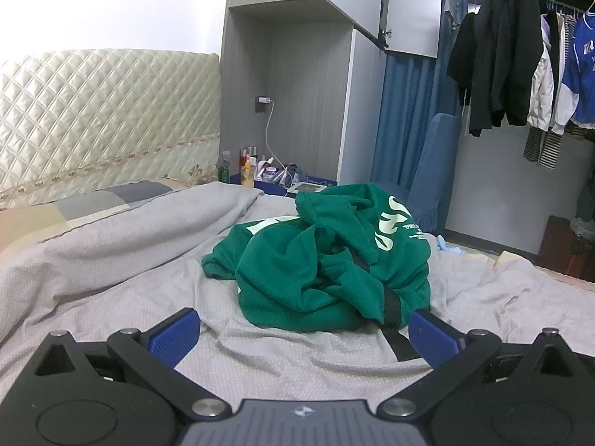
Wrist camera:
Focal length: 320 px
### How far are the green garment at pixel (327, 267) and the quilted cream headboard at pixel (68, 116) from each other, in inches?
Between the green garment at pixel (327, 267) and the quilted cream headboard at pixel (68, 116), the distance is 33.6 inches.

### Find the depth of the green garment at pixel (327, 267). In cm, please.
The green garment at pixel (327, 267) appears at a camera distance of 57.9 centimeters.

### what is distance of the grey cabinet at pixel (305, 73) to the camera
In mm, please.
From where the picture was taken, the grey cabinet at pixel (305, 73) is about 1531 millimeters away.

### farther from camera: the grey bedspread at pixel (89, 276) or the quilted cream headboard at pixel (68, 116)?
Depth comparison of the grey bedspread at pixel (89, 276) and the quilted cream headboard at pixel (68, 116): the farther is the quilted cream headboard.

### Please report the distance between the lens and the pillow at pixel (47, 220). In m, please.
The pillow at pixel (47, 220) appears at a camera distance of 0.594 meters.

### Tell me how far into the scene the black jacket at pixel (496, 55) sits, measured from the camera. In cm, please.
Relative to the camera, the black jacket at pixel (496, 55) sits at a depth of 109.9 centimeters.

